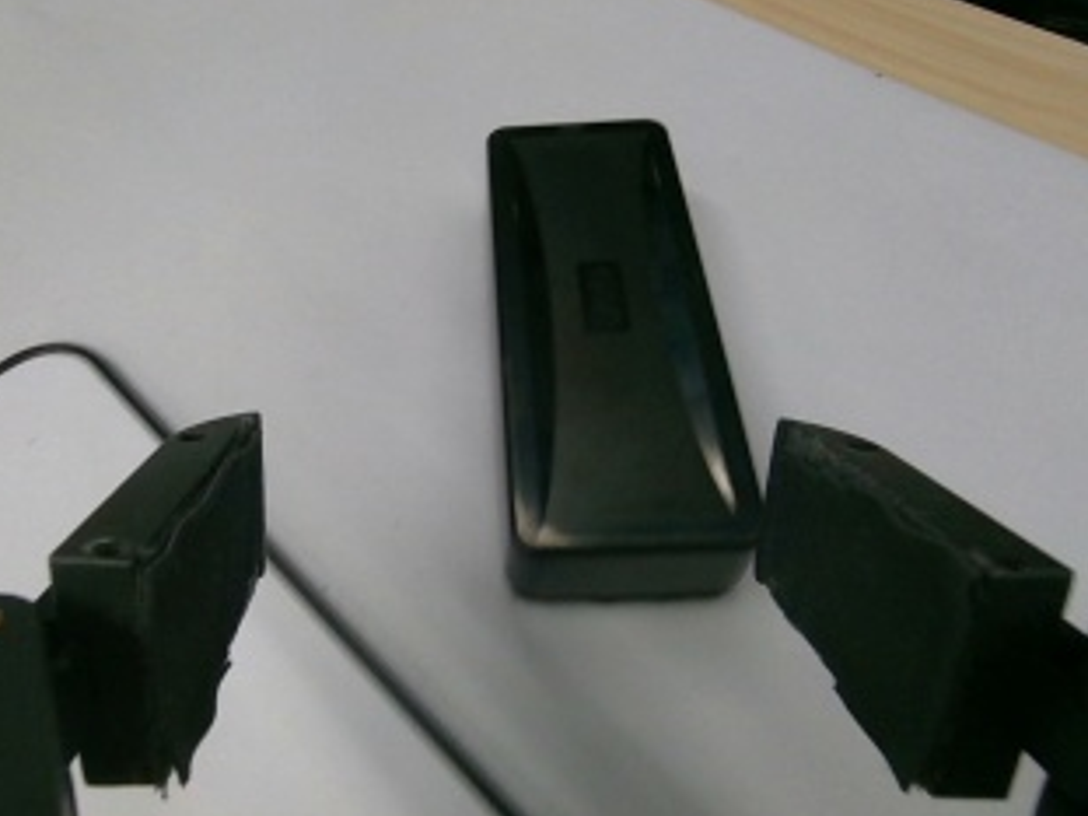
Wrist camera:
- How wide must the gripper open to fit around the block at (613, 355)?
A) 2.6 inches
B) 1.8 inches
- B
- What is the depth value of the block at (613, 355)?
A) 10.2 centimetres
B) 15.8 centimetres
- B
